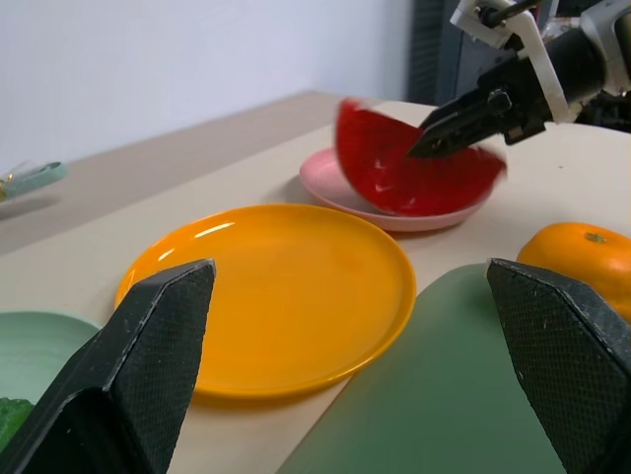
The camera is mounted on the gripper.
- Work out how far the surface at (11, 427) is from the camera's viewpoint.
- 0.163m
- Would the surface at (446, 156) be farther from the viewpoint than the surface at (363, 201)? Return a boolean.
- false
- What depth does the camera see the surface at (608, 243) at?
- 0.225m
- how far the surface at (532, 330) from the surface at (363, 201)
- 0.316m
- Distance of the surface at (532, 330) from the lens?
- 0.080m
